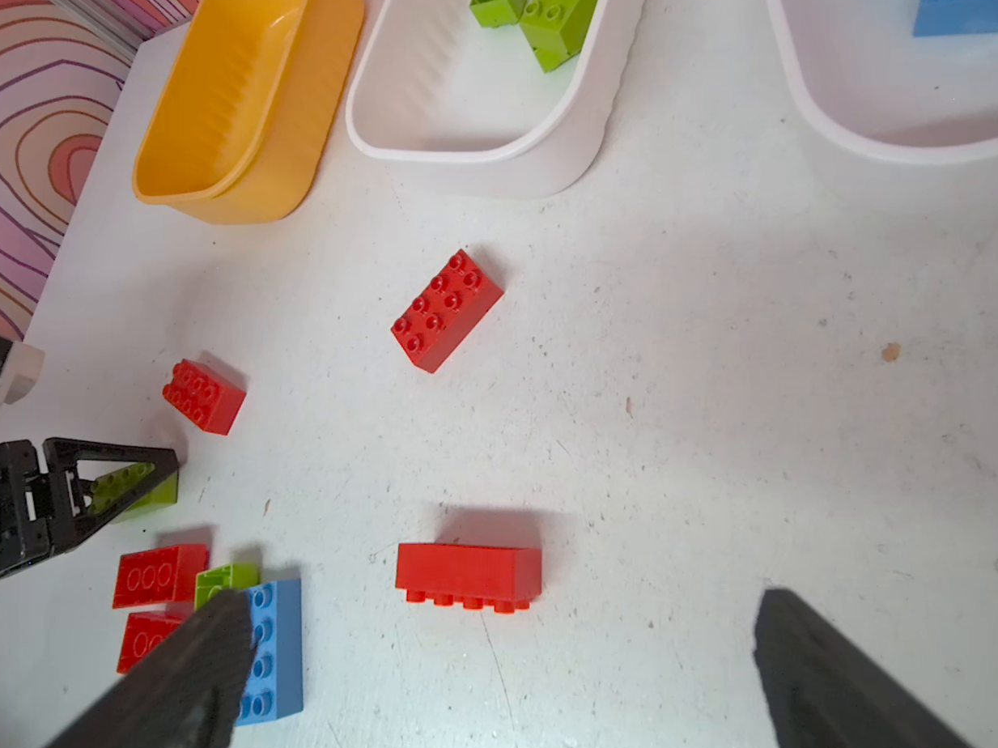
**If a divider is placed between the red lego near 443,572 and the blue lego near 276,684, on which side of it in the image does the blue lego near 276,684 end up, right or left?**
left

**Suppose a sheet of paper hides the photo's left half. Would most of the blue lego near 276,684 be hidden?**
yes

